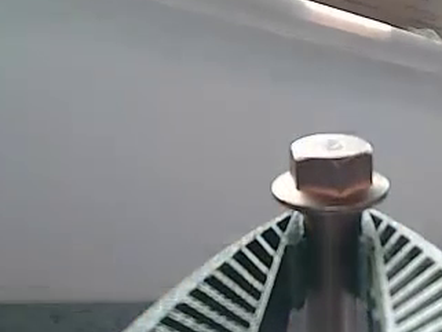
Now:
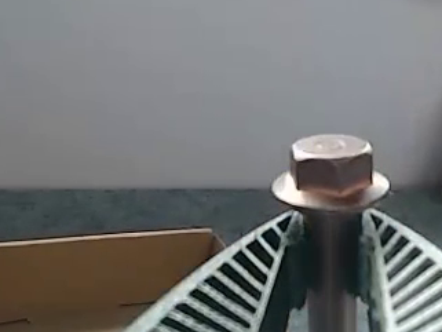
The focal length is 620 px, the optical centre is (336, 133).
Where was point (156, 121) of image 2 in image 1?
[189, 235]
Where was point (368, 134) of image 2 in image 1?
hidden
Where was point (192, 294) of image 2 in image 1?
on the gripper
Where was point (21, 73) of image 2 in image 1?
[65, 191]
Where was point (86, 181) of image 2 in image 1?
[118, 294]
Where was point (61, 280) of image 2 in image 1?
out of view
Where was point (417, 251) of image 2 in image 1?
on the gripper
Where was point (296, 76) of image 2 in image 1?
hidden
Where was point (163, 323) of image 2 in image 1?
on the gripper
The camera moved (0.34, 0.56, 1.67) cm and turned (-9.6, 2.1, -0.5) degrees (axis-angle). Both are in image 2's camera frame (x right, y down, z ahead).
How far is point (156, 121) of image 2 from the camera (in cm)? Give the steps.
In image 1: (189, 235)
Lens distortion: small
Corrected for the turn = (189, 235) rotated by (9.6, -2.1, 0.5) degrees = (166, 129)
Parallax in x = 166 - 156 = 10 px
Pixels from centre = 166 - 336 = -170 px
Depth = (focal length * move right - pixels from centre * move ahead) / parallax = (620 * 0.34 - (-170) * 1.67) / 10 = (210.8 - (-283.9)) / 10 = 494.7 / 10 = 49.5 cm
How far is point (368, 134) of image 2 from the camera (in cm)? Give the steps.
In image 1: hidden, so can't triangulate
Depth ≈ 60.9 cm
